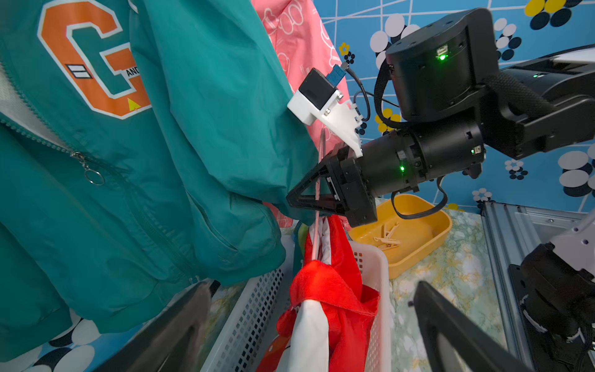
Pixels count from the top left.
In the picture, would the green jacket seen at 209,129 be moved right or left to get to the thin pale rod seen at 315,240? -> Right.
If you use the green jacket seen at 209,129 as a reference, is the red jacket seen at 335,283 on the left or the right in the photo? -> Right.
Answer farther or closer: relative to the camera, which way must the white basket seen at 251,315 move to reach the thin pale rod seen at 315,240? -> Closer.
